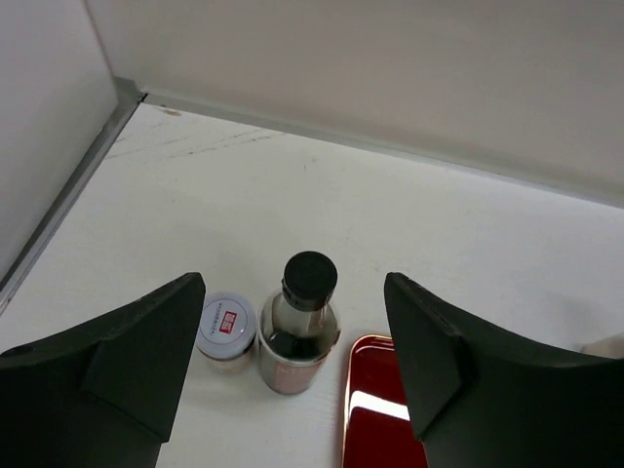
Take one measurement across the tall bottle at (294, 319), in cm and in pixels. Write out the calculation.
Real size ≈ 6.2 cm
Edges: (265, 304), (336, 342)
Apparent size = √((336 − 265)² + (342 − 304)²) = 81 px
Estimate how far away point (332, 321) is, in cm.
28.9
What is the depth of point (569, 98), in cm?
50.6
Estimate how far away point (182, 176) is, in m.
0.555
